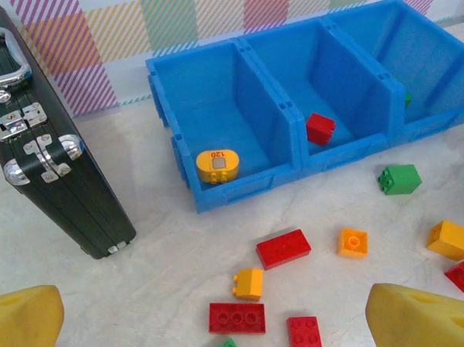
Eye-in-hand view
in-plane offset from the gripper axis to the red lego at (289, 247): 0.10 meters right, then 0.17 meters down
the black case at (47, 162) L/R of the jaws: left
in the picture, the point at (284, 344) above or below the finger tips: below
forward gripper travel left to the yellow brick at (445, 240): 0.24 meters
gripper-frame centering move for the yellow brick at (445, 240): 0.29 meters right, then 0.15 meters down
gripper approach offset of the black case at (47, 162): 0.16 meters
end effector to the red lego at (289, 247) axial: 0.25 meters
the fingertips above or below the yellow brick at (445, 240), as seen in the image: below
